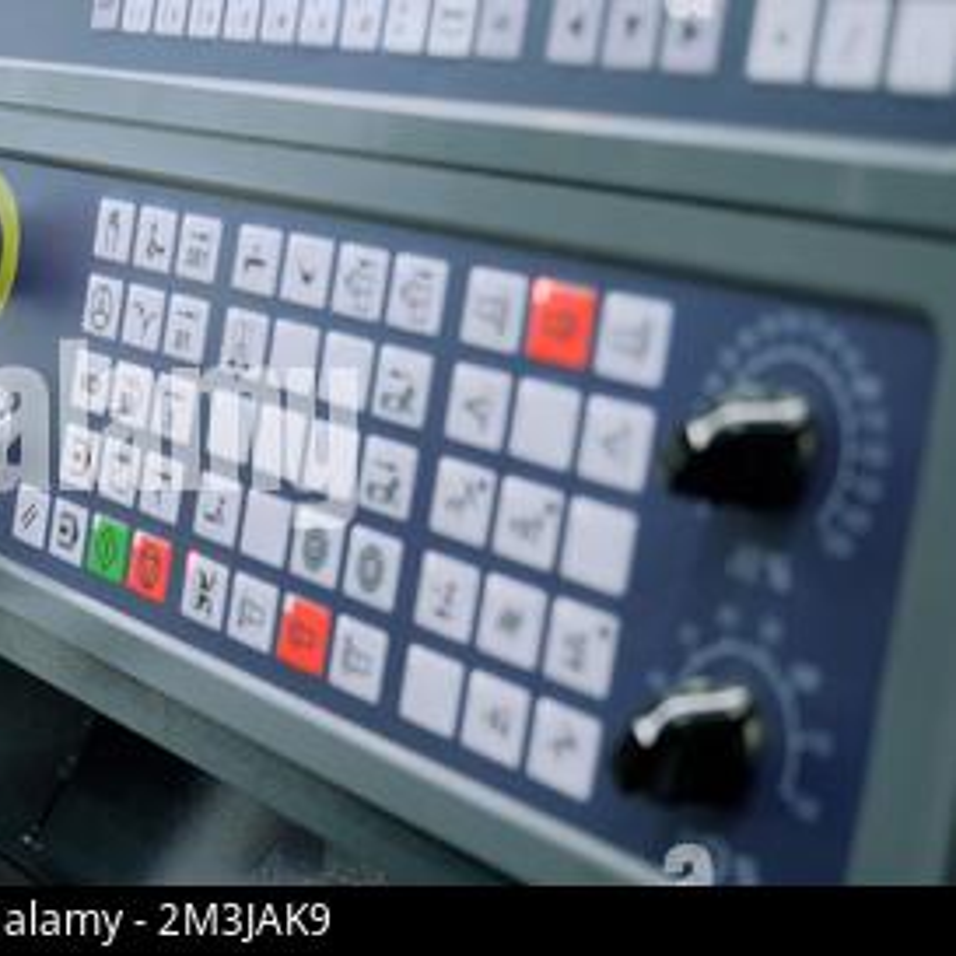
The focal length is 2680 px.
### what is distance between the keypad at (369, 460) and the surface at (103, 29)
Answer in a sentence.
They're about 14.0 cm apart.

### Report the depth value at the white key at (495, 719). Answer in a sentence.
I'd estimate 52.4 cm.

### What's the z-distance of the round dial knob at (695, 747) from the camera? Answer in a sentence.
Its depth is about 48.0 cm.

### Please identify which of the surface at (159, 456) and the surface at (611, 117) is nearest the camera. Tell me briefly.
The surface at (611, 117), it seems.

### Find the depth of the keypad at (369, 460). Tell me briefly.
Maybe 55.2 cm.

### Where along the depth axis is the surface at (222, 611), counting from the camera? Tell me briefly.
Estimated at 58.4 cm.

